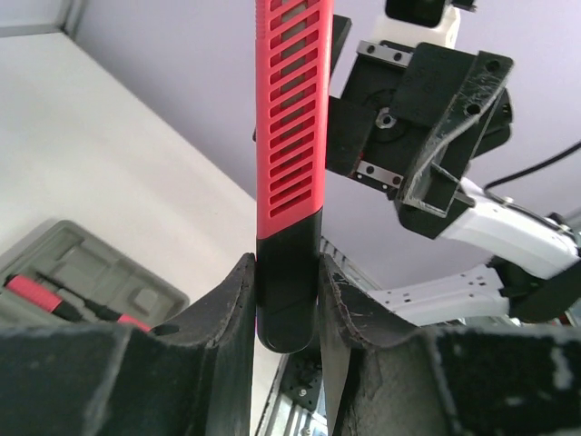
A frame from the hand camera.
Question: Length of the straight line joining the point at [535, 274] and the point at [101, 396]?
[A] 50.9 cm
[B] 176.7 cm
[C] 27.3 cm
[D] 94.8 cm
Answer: [A]

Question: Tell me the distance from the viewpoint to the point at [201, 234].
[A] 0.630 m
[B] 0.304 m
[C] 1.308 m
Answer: [A]

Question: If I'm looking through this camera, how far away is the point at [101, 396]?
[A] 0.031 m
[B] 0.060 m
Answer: [A]

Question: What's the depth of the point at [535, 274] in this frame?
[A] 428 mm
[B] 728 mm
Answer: [A]

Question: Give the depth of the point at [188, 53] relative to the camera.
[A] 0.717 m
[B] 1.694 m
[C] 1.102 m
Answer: [A]

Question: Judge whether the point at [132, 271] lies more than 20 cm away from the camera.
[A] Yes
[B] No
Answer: [A]

